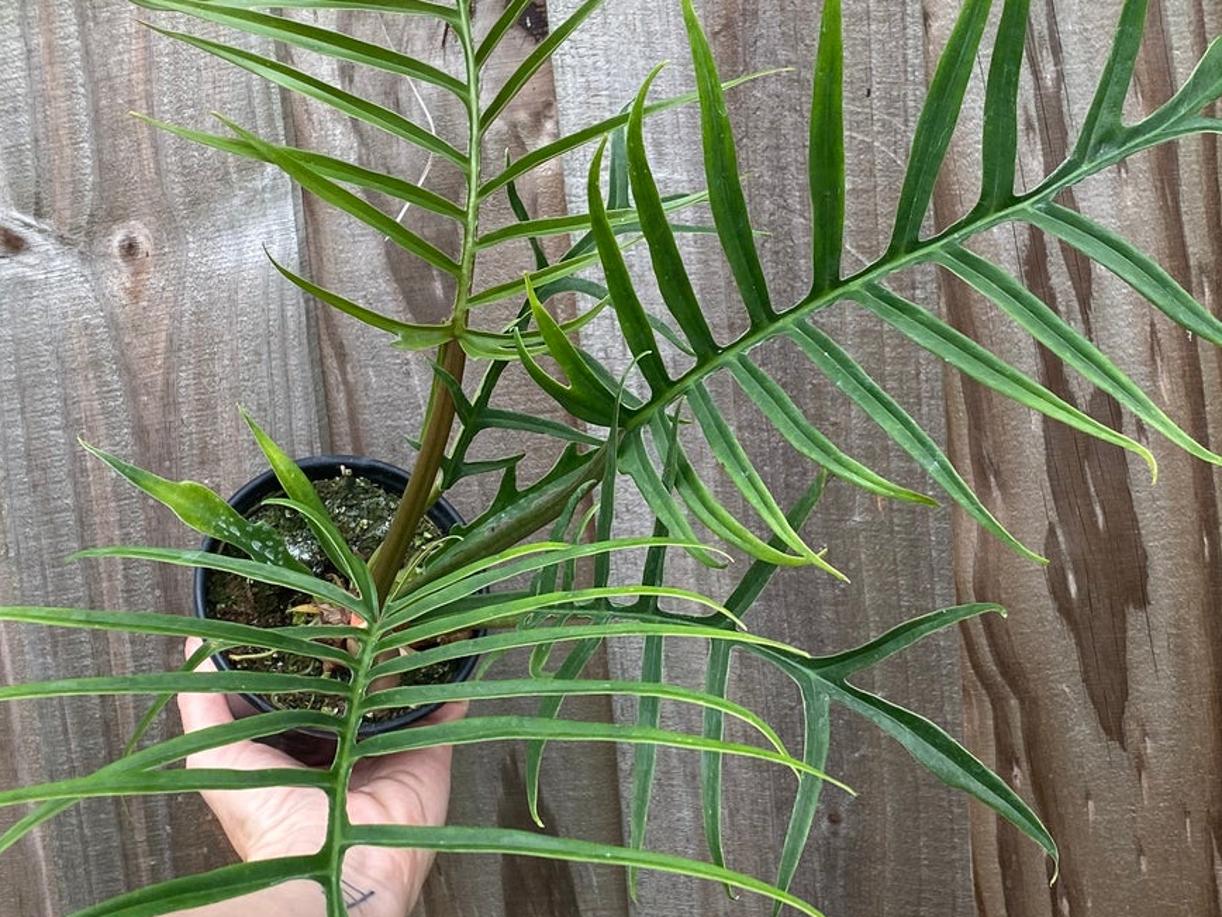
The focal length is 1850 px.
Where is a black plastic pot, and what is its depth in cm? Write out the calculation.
Position in the image: (259, 700)
Edge pixels: (314, 762), (327, 452)
Size in the image = sqrt((327 - 314)**2 + (762 - 452)**2) = 310 px
Real size ~ 8.5 cm
Depth = focal length * real size / size in the image = 1850 * 8.5 / 310 = 50.7 cm
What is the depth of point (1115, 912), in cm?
53.2
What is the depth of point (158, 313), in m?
0.53
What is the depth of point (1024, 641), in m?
0.52
